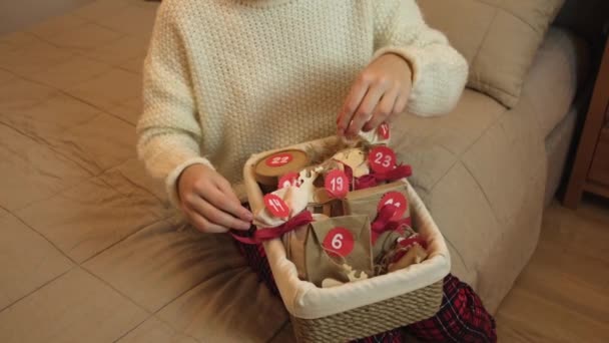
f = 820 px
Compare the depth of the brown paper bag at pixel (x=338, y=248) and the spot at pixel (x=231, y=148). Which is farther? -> the spot at pixel (x=231, y=148)
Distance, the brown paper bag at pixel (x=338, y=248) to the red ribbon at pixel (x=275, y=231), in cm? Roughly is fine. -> 10 centimetres
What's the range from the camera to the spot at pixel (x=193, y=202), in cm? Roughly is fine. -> 126 centimetres
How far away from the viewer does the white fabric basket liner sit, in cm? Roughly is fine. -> 111 centimetres
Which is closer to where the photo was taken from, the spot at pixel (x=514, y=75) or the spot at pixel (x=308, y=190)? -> the spot at pixel (x=308, y=190)
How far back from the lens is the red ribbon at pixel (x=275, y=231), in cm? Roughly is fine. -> 121 centimetres
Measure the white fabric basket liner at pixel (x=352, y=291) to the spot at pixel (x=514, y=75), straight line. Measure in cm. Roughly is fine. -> 83 centimetres
